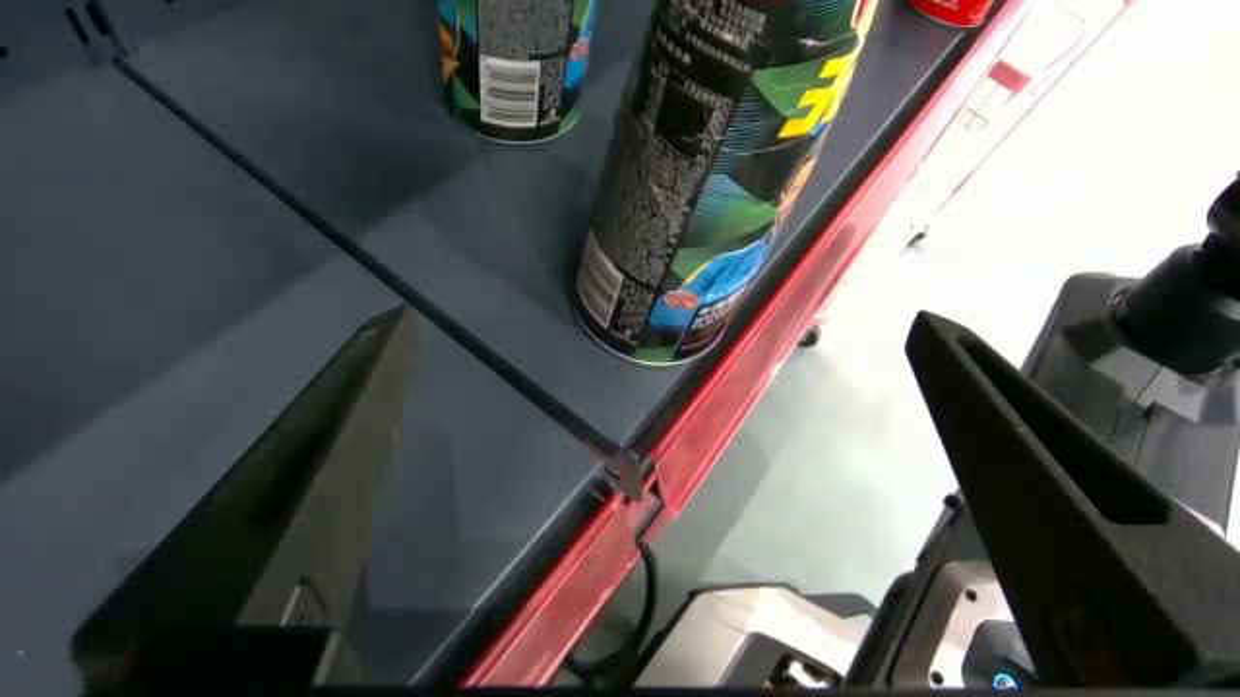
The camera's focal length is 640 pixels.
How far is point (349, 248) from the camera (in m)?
0.258
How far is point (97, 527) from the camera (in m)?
0.189
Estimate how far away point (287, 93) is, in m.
0.292
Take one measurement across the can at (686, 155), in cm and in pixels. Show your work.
Actual size: about 5.7 cm
Opposite edges: (615, 128), (796, 197)
Apparent size = sqrt((796 - 615)^2 + (197 - 128)^2) = 194 px
